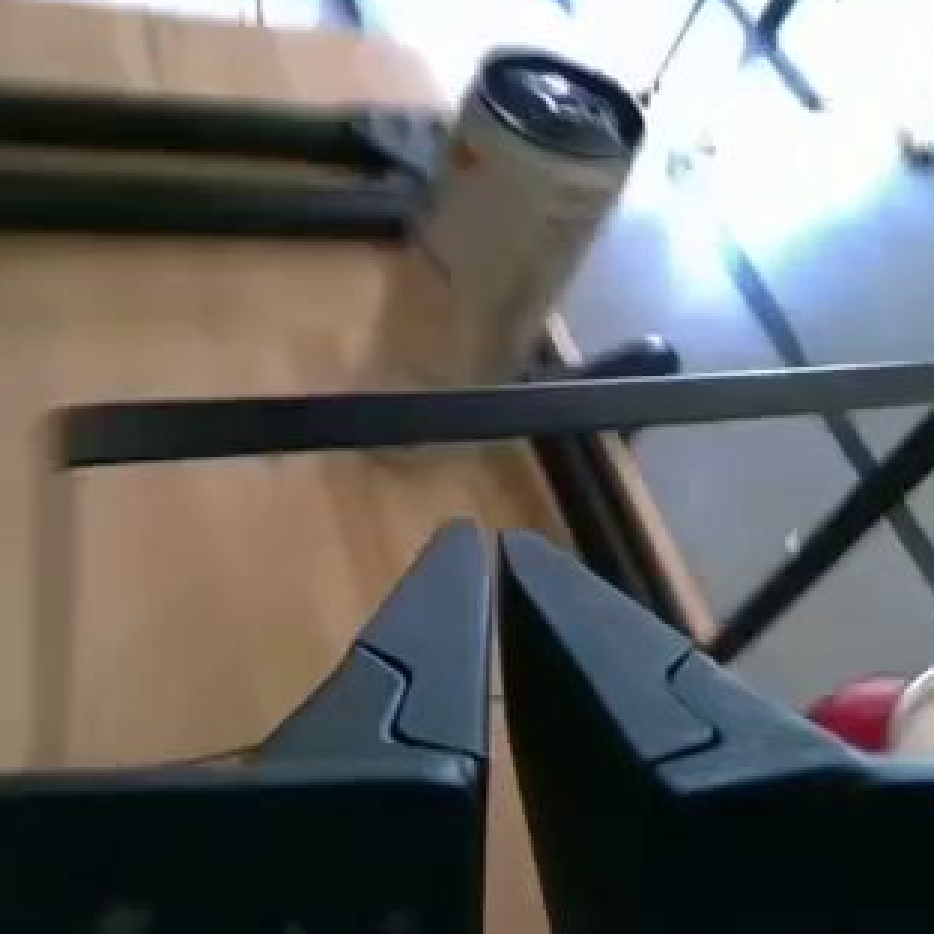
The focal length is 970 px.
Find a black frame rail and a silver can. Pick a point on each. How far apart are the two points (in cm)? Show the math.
Black frame rail: pixel (135, 431), depth ≈ 13.8 cm
Silver can: pixel (544, 138), depth ≈ 27.0 cm
Gap in the image plane ≈ 10.8 cm
Depth gap = 27.0 - 13.8 = 13.2 cm
Straight-line distance = √(gap in the image plane² + depth gap²) = √(10.8² + 13.2²) = 17.1 cm
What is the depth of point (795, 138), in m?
2.601
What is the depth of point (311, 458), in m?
0.370
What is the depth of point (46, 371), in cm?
35.5
